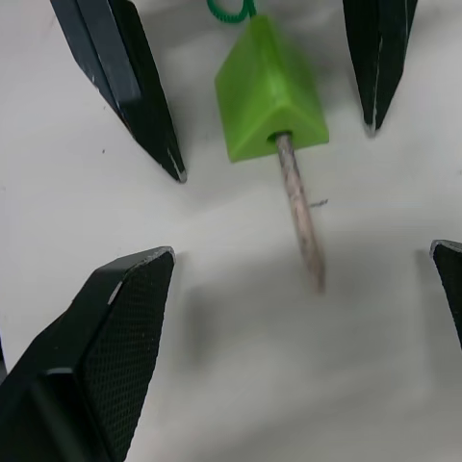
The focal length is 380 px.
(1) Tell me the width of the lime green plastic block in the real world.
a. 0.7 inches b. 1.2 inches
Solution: b
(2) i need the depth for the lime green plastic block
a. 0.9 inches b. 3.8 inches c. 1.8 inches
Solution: b
